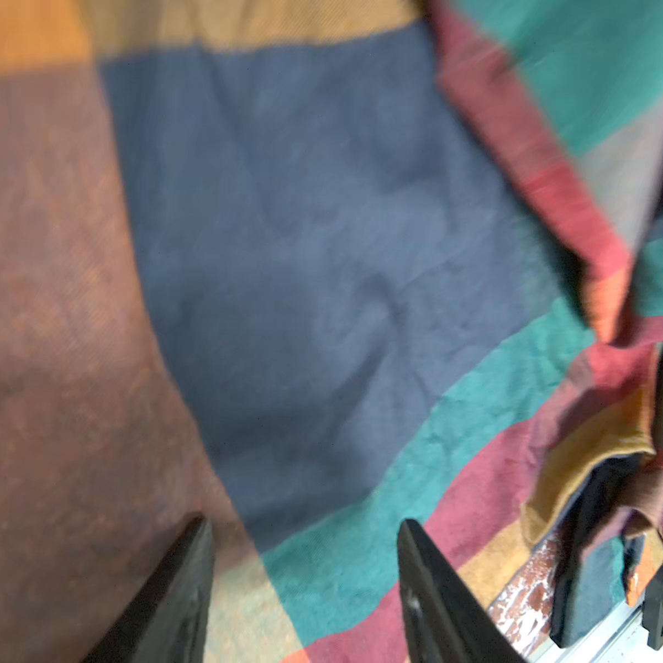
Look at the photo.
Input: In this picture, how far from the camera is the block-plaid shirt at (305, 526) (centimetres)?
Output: 11.2 cm.
